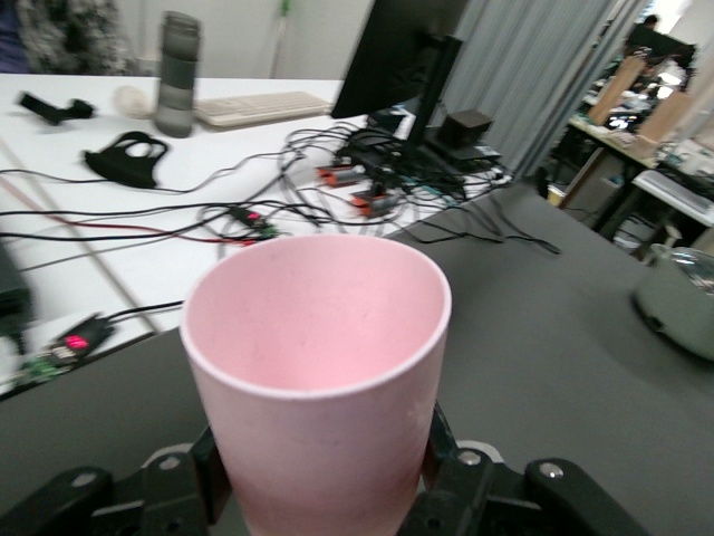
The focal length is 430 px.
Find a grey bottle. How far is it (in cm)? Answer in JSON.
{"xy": [182, 28], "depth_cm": 75.6}
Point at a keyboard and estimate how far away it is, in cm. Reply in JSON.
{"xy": [247, 111], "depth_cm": 101.9}
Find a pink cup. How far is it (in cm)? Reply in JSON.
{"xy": [314, 335], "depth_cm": 14.7}
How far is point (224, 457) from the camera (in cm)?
10.8
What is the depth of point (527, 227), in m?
1.11
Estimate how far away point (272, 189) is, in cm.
84.1
